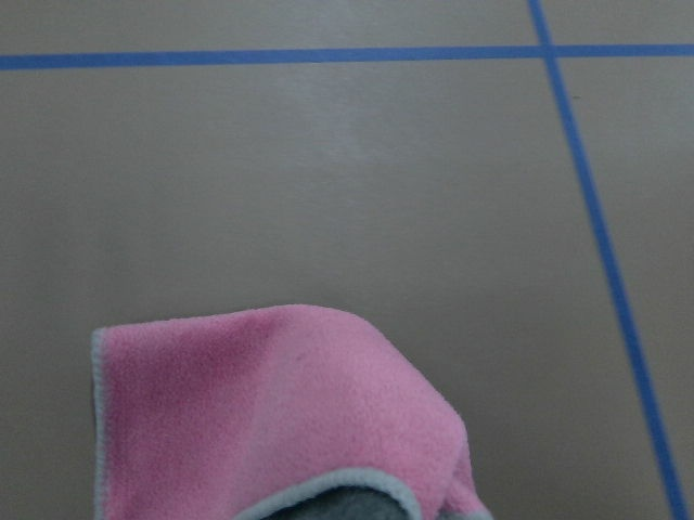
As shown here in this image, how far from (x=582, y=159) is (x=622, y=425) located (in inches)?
6.55

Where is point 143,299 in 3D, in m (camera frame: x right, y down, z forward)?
(-0.104, 0.021, 0.255)

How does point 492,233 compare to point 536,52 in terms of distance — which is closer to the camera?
point 492,233

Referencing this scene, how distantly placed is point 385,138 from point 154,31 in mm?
154

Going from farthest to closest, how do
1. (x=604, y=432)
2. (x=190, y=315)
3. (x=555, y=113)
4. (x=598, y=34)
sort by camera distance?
(x=598, y=34), (x=555, y=113), (x=604, y=432), (x=190, y=315)

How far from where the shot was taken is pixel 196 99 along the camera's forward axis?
0.966 ft

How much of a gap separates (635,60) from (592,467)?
0.287 meters

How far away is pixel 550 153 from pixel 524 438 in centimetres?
17.9

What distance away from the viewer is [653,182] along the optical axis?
0.335 meters

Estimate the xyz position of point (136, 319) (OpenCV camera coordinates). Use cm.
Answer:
(-10.6, 3.0, 25.2)

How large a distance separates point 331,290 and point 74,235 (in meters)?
0.136

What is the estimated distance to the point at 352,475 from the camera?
17.0cm

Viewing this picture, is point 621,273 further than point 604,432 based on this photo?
Yes

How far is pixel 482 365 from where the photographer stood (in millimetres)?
276

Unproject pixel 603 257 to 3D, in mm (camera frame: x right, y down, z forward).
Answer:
(158, -1, 310)

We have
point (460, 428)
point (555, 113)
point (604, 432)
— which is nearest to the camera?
point (460, 428)

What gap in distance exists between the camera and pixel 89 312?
249 mm

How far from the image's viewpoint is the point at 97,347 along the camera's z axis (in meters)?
0.243

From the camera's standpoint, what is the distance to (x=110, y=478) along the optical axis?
0.229 meters

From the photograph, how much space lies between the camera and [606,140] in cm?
33.8

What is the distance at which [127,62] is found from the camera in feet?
0.964

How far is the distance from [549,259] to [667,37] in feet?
0.727

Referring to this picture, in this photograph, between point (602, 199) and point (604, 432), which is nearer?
point (604, 432)
